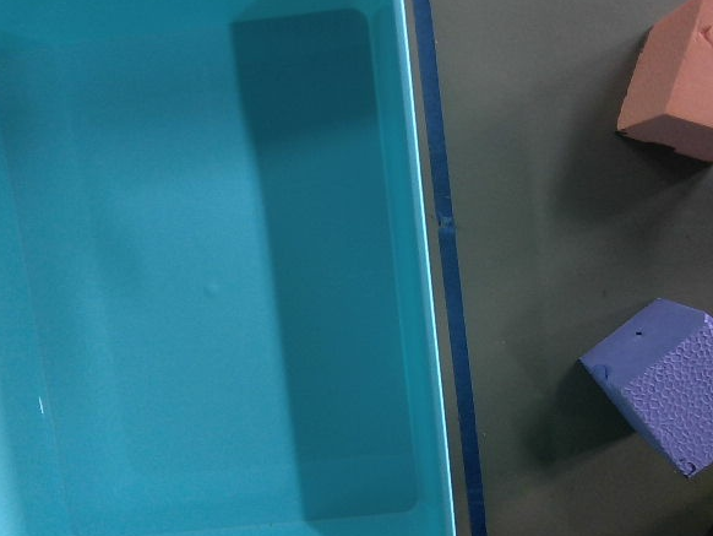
What depth does the camera see point (x=52, y=442) at? No need to be exact.
35 centimeters
Let me know the depth of point (x=186, y=514). No need to be exact.
36 centimeters
If I'm looking through this camera, how far away is point (x=54, y=34)? No need to be exact.
32 centimeters
In this picture, how far from the camera is point (x=252, y=57)? No need to be exact.
33 centimeters
what is distance of point (x=531, y=346) to the camera
No need to be exact.
34 centimeters
Give the depth of point (x=696, y=212) relative to the camera. No need to be exact.
33 centimeters
Checking: how far is point (x=272, y=314) from my camera right now? No need to be exact.
34 centimeters
